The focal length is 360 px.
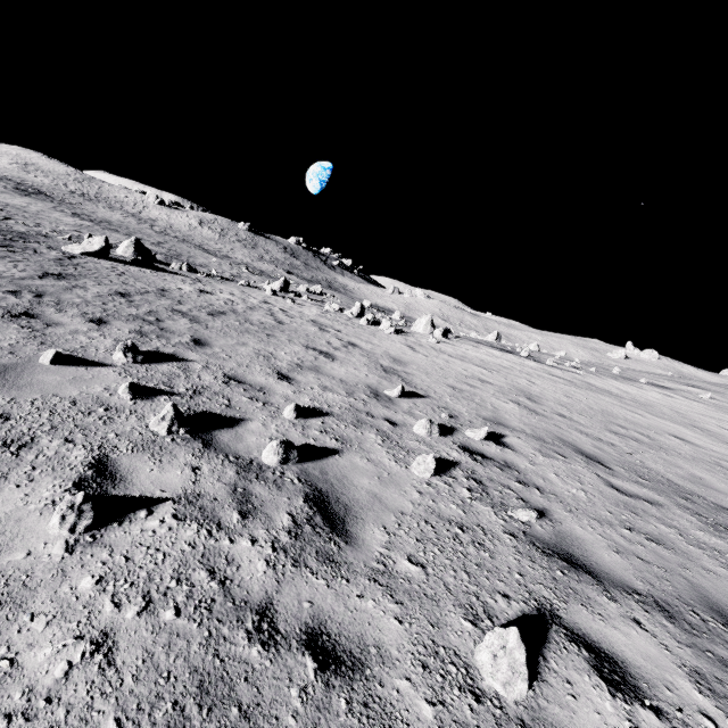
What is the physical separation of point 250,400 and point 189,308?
7.53 m

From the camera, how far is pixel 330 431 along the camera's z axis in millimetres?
5160

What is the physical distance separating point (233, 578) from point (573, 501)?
457 centimetres

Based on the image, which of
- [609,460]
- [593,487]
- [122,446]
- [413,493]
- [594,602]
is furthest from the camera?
[609,460]

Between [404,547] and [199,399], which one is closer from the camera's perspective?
[404,547]

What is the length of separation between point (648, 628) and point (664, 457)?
22.6 ft

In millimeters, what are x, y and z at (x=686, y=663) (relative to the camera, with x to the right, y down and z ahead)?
(2457, 2284, 2773)

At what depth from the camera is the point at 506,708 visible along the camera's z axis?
2113mm

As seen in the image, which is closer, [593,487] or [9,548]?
[9,548]

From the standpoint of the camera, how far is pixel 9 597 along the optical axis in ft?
6.53

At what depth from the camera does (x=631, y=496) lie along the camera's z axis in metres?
5.68

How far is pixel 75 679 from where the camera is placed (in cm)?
172

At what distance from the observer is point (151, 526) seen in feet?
8.91

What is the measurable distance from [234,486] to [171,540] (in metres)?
0.82

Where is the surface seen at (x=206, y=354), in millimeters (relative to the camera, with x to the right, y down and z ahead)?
(-3140, -193, 7254)

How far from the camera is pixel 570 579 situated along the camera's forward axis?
3.38 m

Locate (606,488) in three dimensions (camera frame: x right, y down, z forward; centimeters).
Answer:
(381, 195, 571)

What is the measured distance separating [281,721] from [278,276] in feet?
170

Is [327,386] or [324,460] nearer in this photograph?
[324,460]

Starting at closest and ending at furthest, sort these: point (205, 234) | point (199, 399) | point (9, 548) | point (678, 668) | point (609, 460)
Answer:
point (9, 548), point (678, 668), point (199, 399), point (609, 460), point (205, 234)

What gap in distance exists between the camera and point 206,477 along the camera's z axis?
3.45 m

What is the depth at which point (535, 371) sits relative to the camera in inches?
621

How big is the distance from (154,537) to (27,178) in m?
94.7
